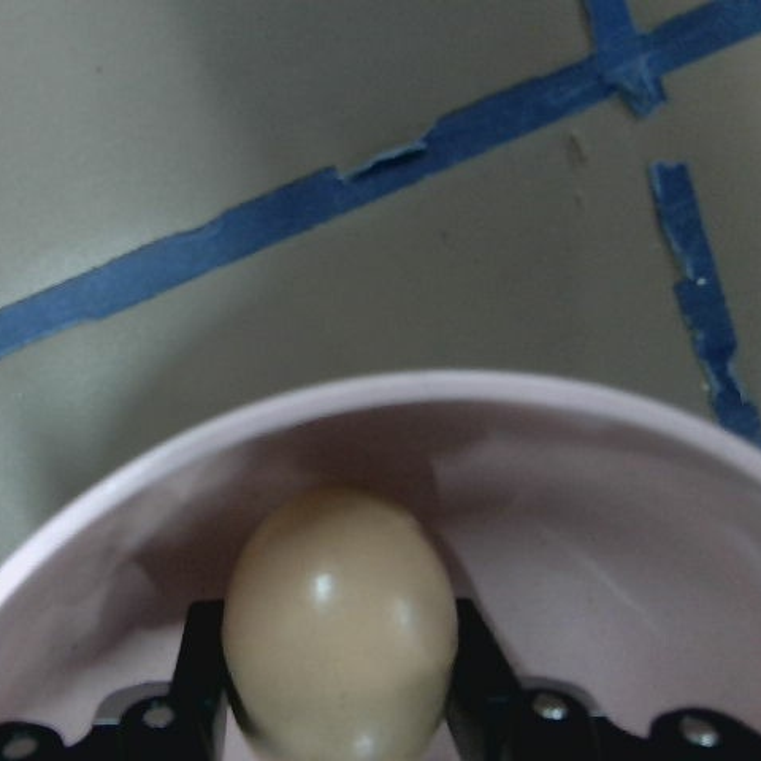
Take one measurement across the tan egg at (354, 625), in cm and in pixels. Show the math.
Actual size ≈ 4.2 cm
Opposite edges: (222, 625), (457, 625)
Size in the image = 457 - 222 = 235 px
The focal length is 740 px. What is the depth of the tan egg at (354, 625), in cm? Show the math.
Distance from the camera = focal length · actual size / size in the image = 740 · 4.2 / 235 = 13.2 cm
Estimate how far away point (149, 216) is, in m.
0.148
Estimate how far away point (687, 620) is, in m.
0.168
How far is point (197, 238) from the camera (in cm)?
15.0
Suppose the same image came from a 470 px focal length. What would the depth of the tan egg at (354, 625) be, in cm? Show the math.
Distance from the camera = focal length · actual size / size in the image = 470 · 4.2 / 235 = 8.4 cm
